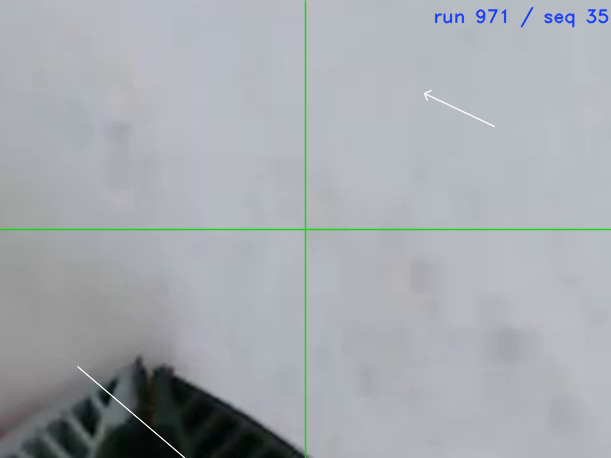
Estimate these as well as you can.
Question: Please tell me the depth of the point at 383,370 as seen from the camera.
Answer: 0.127 m.

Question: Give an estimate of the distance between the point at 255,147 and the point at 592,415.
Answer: 0.056 m.

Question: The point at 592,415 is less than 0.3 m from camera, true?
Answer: Yes.

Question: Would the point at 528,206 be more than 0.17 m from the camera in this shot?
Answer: No.

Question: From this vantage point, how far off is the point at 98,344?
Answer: 0.122 m.

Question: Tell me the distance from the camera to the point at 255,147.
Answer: 0.116 m.

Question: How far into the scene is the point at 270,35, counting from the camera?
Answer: 0.113 m.

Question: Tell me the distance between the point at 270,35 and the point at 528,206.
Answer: 0.037 m.

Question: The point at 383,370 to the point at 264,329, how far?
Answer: 0.016 m.

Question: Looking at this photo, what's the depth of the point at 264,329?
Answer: 0.124 m.

